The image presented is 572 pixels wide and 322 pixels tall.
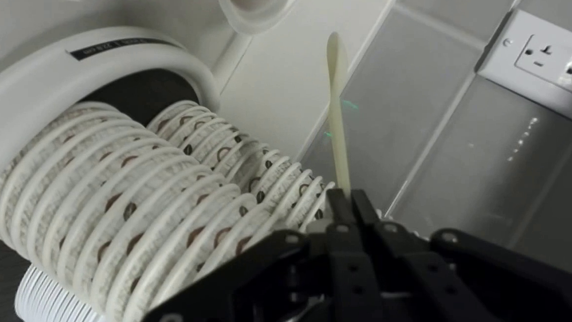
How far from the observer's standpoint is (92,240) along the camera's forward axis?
0.478ft

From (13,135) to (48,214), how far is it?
3.5 centimetres

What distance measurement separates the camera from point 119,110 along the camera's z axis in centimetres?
20.1

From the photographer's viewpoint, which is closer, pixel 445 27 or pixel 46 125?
pixel 46 125

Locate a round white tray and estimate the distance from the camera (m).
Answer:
(19, 95), 0.149 m

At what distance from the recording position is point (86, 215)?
14.9 cm

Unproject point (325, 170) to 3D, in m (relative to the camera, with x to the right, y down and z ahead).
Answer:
(0.040, 0.010, 0.370)

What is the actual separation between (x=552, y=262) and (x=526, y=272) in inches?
11.81

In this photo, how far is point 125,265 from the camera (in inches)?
5.59

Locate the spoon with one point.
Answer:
[339, 134]

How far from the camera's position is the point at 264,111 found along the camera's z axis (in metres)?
0.38

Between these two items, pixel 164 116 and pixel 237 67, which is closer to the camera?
pixel 164 116

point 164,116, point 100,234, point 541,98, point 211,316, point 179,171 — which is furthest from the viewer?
point 541,98

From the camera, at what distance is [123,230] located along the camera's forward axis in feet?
0.48

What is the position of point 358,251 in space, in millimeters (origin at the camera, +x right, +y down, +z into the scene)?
(21, 27, 107)

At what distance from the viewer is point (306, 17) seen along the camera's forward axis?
0.38 meters

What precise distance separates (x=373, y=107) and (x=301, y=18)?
0.387 feet

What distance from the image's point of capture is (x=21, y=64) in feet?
0.51

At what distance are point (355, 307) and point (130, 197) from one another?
0.11 meters
